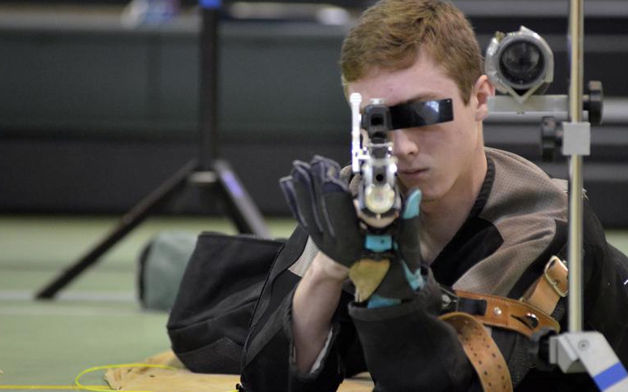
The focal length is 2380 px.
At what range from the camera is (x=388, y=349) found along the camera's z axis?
4.08 metres

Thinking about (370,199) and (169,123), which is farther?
(169,123)

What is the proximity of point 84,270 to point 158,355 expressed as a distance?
2.39 m

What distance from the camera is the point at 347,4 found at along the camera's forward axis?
17.2 meters

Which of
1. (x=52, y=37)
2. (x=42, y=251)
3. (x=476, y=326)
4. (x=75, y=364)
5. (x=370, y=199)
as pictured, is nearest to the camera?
(x=370, y=199)

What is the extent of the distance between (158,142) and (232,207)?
8.60 m

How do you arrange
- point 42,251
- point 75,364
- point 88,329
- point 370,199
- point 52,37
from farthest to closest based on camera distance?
1. point 52,37
2. point 42,251
3. point 88,329
4. point 75,364
5. point 370,199

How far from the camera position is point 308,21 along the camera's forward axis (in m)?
16.9

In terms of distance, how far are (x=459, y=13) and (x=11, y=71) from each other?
43.9 ft

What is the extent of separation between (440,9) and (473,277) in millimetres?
514

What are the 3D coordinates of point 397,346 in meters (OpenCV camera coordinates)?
(0.14, 0.26, 4.07)

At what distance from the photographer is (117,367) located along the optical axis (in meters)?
6.31

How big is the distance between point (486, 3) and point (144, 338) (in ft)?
31.3

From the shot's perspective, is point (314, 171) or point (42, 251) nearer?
point (314, 171)

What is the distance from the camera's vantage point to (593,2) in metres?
16.8

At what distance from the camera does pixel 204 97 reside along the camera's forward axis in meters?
9.30

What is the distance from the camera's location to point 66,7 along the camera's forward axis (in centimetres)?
1752

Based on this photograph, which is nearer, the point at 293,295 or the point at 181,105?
the point at 293,295

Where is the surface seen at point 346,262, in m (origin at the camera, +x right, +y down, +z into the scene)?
(0.05, 0.11, 3.82)

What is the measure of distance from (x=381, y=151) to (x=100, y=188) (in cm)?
1389

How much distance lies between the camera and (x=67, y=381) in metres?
5.97

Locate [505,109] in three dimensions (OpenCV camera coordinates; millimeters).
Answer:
(331, -150, 4110)

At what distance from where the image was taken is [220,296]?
6.32m
